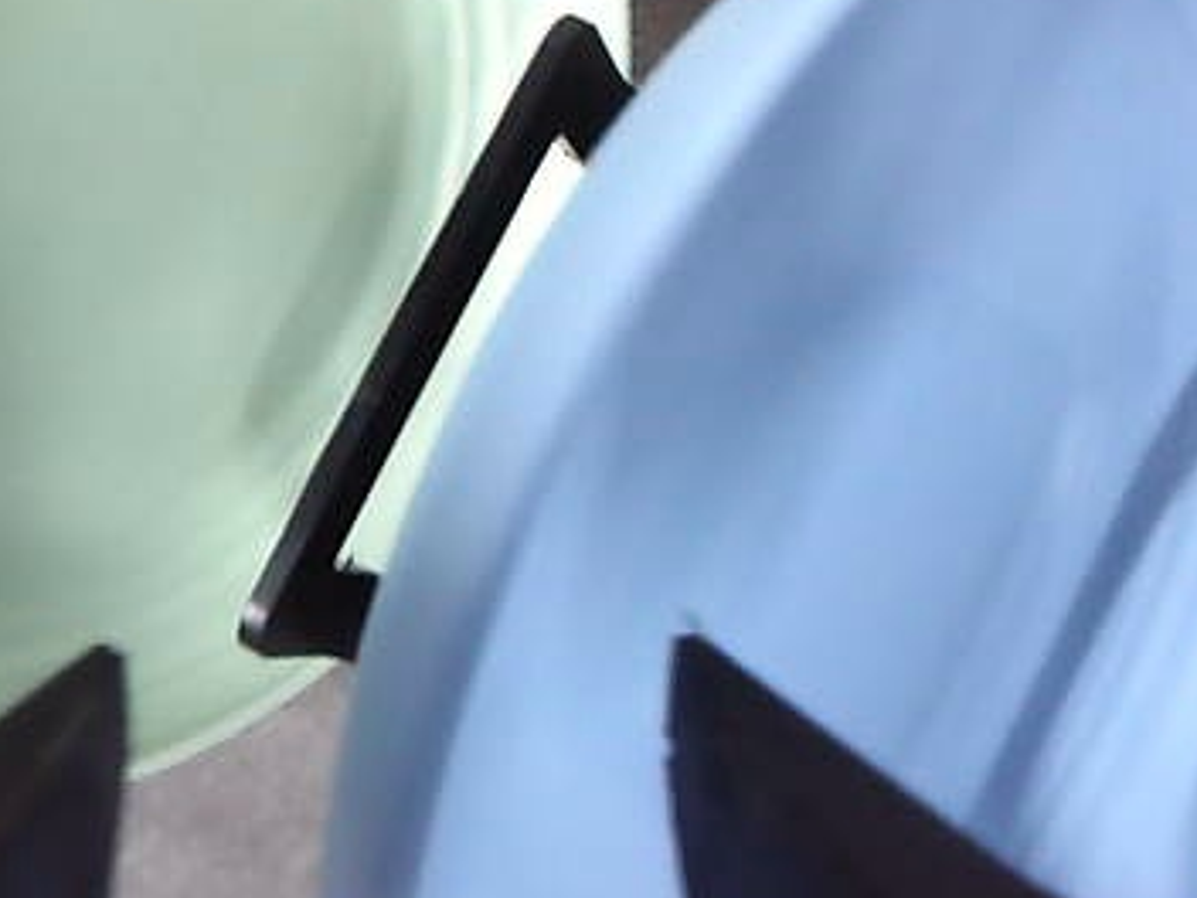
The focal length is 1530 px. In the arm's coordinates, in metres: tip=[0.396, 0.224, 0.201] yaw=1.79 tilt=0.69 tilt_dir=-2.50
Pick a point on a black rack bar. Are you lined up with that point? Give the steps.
Black rack bar: at (416, 348)
Going straight down, the gripper lands at: (399, 693)
Offset right in the picture ≈ -0.026 m
Offset up in the picture ≈ 0.051 m
Picture right, in the arm's axes = (cos(yaw), sin(yaw)) = (cos(1.79), sin(1.79)) = (-0.217, 0.976)
Picture up, in the arm's axes = (-sin(yaw), cos(yaw)) = (-0.976, -0.217)
Move = offset right × picture right + offset up × picture up = -0.026 × (-0.217, 0.976) + 0.051 × (-0.976, -0.217) = (-0.044, -0.036) m
Goal = tip + move = (0.396, 0.224) + (-0.044, -0.036) = (0.352, 0.188) m
Distance to move = √((-0.044)² + (-0.036)²) = 0.057 m
Lined up (within 0.02 m)? 0.057 ≥ 0.02, so no
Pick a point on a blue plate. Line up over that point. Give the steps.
Blue plate: at (974, 467)
Going straight down, the gripper lands at: (399, 693)
Offset right in the picture ≈ 0.049 m
Offset up in the picture ≈ 0.030 m
Picture right, in the arm's axes = (cos(yaw), sin(yaw)) = (cos(1.79), sin(1.79)) = (-0.217, 0.976)
Picture up, in the arm's axes = (-sin(yaw), cos(yaw)) = (-0.976, -0.217)
Move = offset right × picture right + offset up × picture up = 0.049 × (-0.217, 0.976) + 0.030 × (-0.976, -0.217) = (-0.040, 0.041) m
Goal = tip + move = (0.396, 0.224) + (-0.040, 0.041) = (0.356, 0.265) m
Distance to move = √((-0.040)² + 0.041²) = 0.057 m
Lined up before the move (within 0.02 m)? 0.057 ≥ 0.02, so no
